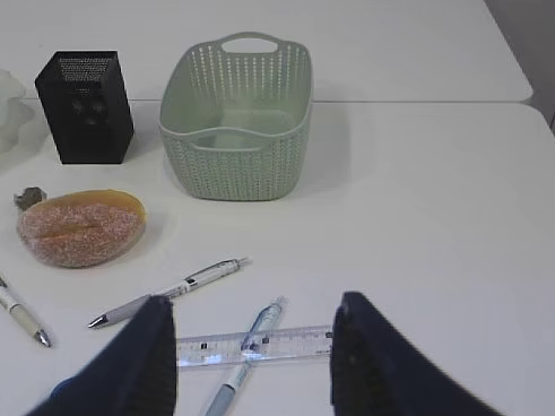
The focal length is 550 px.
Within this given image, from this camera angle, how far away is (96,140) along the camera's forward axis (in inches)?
24.49

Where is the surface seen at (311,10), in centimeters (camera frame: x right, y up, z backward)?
(5.8, 34.0, -95.4)

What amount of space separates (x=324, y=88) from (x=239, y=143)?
280mm

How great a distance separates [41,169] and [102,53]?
0.151 meters

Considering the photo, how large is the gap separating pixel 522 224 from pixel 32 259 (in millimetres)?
475

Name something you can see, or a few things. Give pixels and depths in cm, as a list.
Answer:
- ruler (253, 346): 44.0 cm

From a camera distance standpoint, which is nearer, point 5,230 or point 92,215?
point 92,215

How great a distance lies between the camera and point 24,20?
962 millimetres

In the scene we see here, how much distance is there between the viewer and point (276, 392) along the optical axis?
42.0 centimetres

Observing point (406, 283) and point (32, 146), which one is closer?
point (406, 283)

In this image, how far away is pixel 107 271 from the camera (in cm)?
51.5

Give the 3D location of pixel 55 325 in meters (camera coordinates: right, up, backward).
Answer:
(-0.189, -0.100, -0.470)

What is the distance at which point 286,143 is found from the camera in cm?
52.3

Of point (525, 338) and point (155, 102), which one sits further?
point (155, 102)

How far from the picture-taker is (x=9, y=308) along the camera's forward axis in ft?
1.556

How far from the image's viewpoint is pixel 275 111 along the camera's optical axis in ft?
2.327

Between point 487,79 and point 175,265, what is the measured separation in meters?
0.503

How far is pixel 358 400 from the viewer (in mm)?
99
